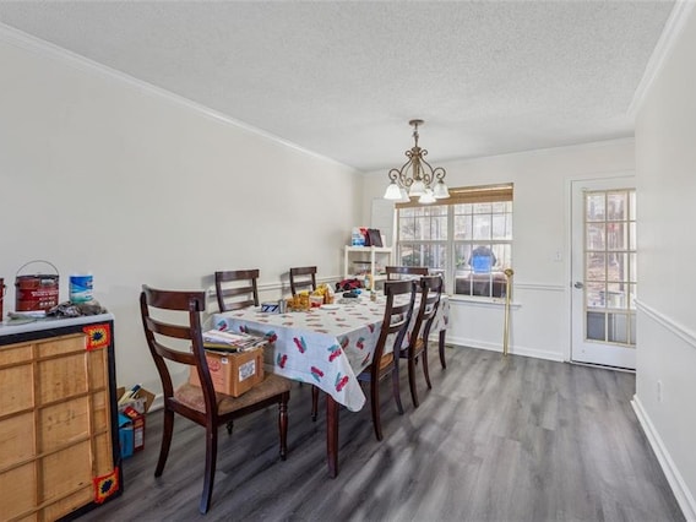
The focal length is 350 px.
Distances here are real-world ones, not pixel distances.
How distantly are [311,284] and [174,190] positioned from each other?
68.8 inches

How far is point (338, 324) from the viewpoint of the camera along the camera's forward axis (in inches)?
83.3

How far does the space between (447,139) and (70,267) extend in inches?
132

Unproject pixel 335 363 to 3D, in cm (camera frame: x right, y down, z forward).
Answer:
(-7, 52, 178)

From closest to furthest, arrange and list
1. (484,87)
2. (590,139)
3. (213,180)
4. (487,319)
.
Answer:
(484,87) < (213,180) < (590,139) < (487,319)

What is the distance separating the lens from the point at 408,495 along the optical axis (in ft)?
5.75

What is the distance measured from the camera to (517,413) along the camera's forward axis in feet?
8.67

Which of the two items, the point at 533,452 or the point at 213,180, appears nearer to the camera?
the point at 533,452

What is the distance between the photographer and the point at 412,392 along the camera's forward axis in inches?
107

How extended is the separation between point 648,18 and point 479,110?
121cm

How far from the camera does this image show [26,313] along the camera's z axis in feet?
5.25

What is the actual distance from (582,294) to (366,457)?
10.1ft

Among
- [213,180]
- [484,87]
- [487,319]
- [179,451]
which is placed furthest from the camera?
[487,319]

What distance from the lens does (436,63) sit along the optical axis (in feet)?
7.13

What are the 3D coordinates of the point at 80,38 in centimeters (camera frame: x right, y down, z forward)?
(-150, -125, 195)

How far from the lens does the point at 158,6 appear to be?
5.54ft

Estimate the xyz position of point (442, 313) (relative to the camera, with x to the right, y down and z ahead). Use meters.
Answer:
(0.96, 0.53, 3.61)

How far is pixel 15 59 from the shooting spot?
1897 mm

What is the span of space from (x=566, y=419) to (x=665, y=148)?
1861mm

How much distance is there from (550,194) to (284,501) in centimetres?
390

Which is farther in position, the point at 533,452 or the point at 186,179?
the point at 186,179

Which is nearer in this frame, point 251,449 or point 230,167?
point 251,449

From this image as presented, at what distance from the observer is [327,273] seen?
4.52 metres
